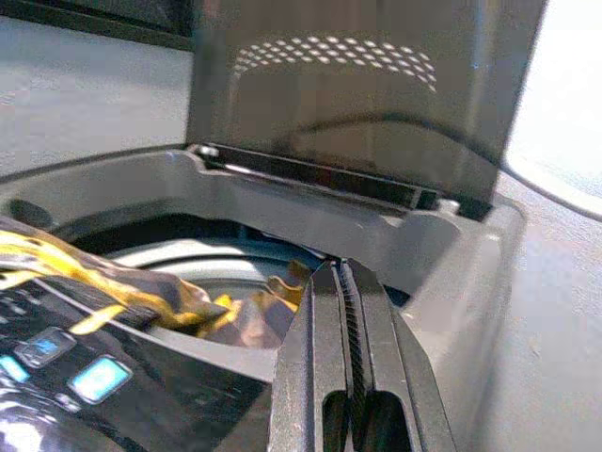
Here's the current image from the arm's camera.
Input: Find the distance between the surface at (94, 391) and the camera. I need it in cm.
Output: 14.2 centimetres.
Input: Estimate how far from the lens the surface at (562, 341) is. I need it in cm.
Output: 47.8 centimetres.
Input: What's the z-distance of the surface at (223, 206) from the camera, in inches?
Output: 19.8 inches.
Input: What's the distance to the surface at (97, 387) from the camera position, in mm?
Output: 144 millimetres.
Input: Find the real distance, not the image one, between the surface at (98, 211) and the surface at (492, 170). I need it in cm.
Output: 43.8 centimetres.
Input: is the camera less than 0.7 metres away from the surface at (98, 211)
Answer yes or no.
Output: Yes.
